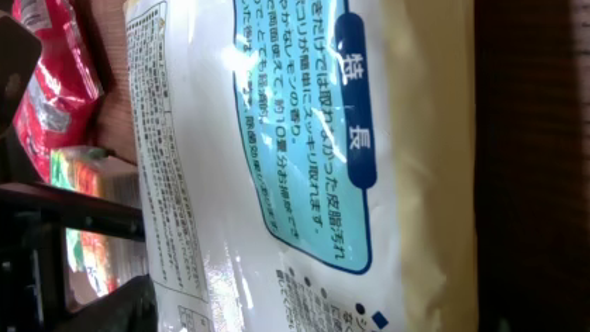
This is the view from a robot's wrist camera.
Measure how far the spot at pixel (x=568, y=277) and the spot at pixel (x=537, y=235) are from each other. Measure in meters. 0.009 meters
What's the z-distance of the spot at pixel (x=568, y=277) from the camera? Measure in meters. 0.081 meters
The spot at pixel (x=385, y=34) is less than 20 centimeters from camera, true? Yes
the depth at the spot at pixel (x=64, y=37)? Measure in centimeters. 26.6 centimeters
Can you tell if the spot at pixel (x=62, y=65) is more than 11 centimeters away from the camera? Yes
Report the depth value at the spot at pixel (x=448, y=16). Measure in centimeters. 6.6 centimeters
